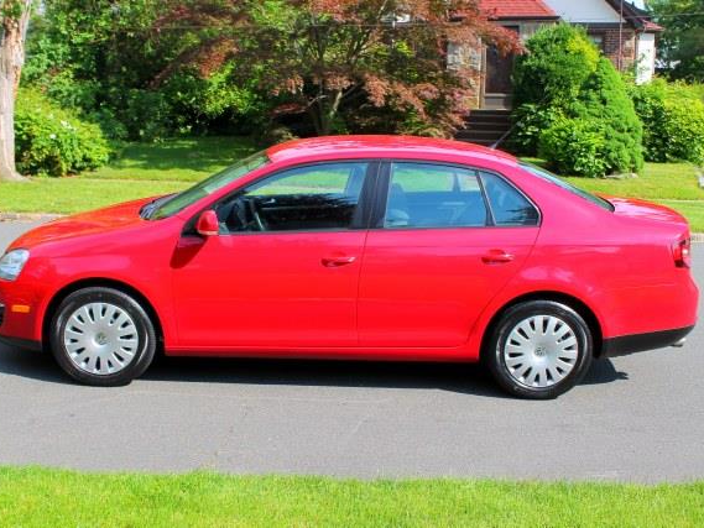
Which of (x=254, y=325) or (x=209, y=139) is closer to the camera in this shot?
(x=254, y=325)

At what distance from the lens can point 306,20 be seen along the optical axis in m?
19.6

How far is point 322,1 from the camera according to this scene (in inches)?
721

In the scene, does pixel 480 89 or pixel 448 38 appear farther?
pixel 480 89

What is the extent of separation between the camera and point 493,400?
240 inches

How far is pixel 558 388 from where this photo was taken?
6075mm

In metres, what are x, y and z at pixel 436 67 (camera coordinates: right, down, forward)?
(1.79, -4.19, 20.23)

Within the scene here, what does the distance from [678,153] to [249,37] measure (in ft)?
34.9

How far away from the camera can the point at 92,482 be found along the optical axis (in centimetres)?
431

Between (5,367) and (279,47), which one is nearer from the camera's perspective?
(5,367)

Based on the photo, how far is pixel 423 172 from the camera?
6.12 m

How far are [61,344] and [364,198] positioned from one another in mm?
2150

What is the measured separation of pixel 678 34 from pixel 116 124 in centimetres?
4290

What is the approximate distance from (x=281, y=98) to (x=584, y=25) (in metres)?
10.0

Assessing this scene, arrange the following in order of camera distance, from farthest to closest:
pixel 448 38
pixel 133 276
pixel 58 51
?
pixel 58 51, pixel 448 38, pixel 133 276

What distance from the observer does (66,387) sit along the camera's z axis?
6.10 meters

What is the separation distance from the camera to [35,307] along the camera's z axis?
6.03 m

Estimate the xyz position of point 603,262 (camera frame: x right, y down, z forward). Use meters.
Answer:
(1.58, -0.01, 5.97)

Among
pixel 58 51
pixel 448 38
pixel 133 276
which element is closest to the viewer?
pixel 133 276

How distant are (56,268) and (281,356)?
1.54 metres

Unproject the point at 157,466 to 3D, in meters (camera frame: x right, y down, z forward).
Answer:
(-0.99, 1.03, 4.80)

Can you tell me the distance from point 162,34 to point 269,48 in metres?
5.64

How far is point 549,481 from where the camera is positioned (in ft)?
15.2
